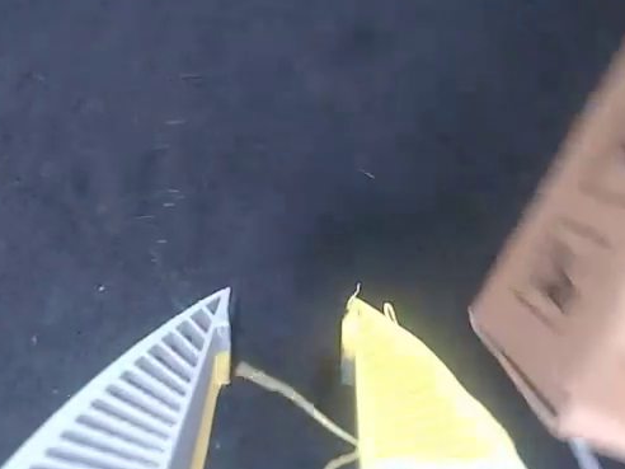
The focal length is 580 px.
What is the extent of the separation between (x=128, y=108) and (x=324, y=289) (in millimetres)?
69

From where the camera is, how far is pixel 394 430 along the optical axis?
90mm

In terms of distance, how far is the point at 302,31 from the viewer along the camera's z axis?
0.14 m

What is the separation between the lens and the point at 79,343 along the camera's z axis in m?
0.16

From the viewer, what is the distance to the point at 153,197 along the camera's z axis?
0.15 m

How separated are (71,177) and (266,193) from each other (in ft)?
0.16

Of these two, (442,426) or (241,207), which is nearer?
(442,426)

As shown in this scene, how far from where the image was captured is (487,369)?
17.1cm

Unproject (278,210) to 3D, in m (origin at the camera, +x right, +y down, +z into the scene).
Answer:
(-0.009, -0.006, 0.152)

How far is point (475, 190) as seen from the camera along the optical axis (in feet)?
0.51

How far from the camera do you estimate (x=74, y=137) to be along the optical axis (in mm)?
143

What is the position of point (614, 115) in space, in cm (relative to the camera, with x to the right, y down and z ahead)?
(6.9, -2.7, 13.5)

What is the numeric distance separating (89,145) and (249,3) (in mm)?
53

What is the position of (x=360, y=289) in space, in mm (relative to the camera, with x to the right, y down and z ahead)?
(13, 15, 161)

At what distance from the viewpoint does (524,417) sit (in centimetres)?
17.6

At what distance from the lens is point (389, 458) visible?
3.31 inches

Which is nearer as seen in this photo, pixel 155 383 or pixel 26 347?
pixel 155 383

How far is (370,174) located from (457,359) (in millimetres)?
61

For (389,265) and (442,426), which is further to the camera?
(389,265)

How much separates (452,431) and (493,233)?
8.1cm

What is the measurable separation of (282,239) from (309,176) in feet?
0.06
